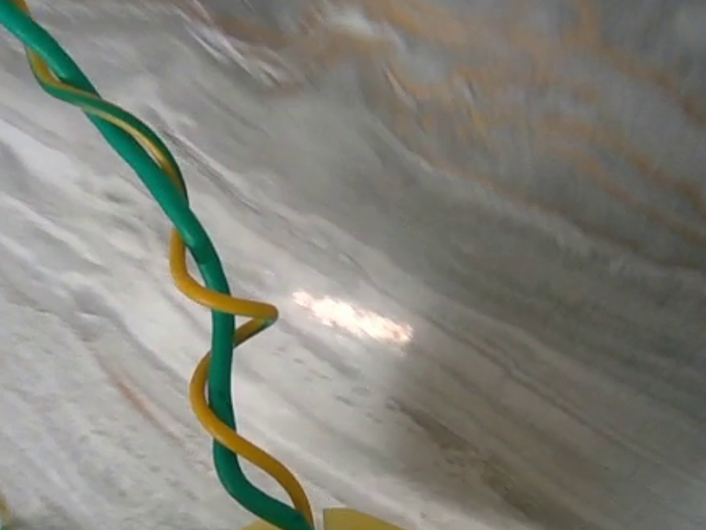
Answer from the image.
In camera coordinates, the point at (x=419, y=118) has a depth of 8 cm.
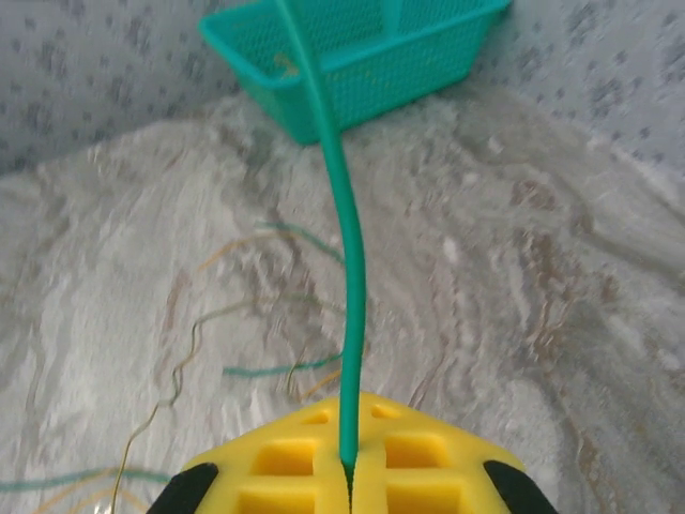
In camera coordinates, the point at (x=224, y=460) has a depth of 6 cm.
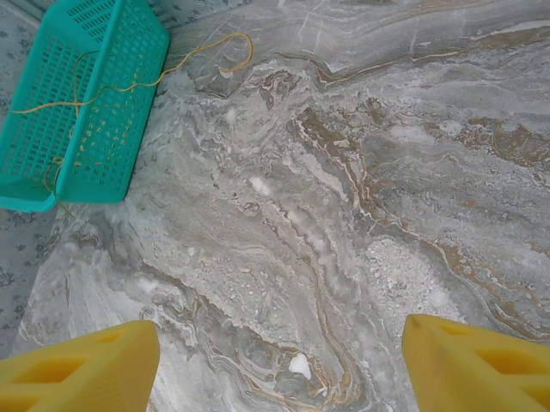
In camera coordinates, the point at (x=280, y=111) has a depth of 37 cm.
